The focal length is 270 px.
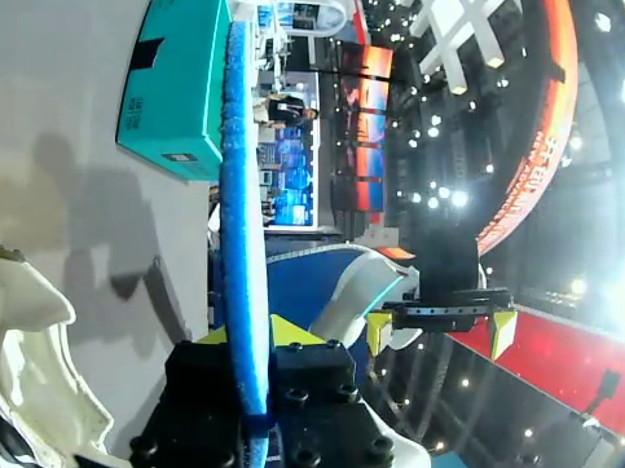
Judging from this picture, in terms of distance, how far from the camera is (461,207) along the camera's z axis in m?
5.204

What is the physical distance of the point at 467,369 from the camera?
4514mm

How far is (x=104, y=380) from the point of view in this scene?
263 millimetres

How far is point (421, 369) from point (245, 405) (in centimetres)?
724.7

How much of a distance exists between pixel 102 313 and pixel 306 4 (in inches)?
260.89

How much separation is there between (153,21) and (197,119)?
230 millimetres

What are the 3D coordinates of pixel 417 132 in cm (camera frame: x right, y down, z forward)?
(281.1, -257.0, 645.2)

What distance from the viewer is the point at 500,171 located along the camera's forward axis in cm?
417.5

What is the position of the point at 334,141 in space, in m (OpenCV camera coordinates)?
(0.608, -2.367, 6.793)

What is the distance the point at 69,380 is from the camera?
0.118 metres

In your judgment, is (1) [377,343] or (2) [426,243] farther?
(2) [426,243]

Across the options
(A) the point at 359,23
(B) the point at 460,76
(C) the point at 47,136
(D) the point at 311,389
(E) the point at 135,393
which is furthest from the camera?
(A) the point at 359,23

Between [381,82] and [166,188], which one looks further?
[381,82]

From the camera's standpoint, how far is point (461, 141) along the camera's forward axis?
16.671 ft

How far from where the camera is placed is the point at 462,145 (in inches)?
199.48

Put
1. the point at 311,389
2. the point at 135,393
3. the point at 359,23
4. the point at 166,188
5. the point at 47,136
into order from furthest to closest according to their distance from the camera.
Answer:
the point at 359,23 → the point at 166,188 → the point at 135,393 → the point at 47,136 → the point at 311,389

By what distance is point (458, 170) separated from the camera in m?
5.243

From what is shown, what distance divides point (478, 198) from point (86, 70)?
581.9 cm

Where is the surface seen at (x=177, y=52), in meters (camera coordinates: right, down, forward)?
(-0.193, -0.273, 0.307)

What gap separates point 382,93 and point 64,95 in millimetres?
7757

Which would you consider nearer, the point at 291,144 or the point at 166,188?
the point at 166,188

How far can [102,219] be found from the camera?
294mm

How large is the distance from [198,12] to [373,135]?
721.8cm
